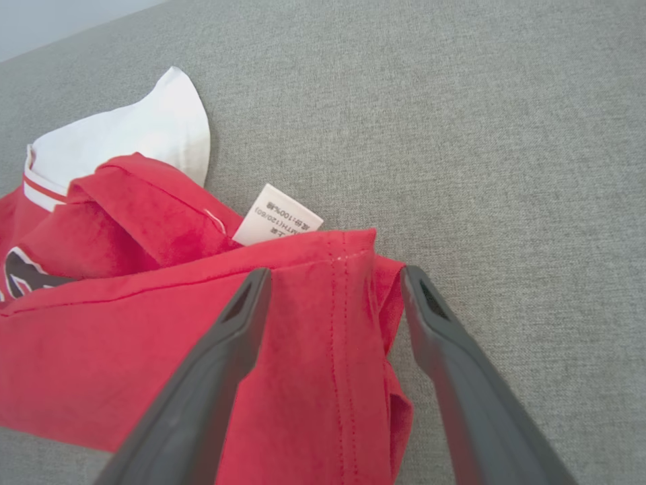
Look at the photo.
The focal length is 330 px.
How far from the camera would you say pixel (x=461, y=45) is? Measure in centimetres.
From the lens, pixel (x=461, y=45) is about 19 centimetres away.
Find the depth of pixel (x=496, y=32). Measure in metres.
Along the camera's viewing axis, pixel (x=496, y=32) is 0.19 metres out.
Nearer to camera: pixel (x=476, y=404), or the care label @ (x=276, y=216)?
Of pixel (x=476, y=404) and the care label @ (x=276, y=216), the camera is closer to pixel (x=476, y=404).
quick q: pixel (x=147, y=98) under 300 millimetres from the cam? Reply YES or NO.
YES
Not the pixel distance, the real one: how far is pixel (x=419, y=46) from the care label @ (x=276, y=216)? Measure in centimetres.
The distance of pixel (x=419, y=46) from the care label @ (x=276, y=216) is about 15 centimetres.
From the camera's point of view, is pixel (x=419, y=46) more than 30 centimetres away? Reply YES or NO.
NO
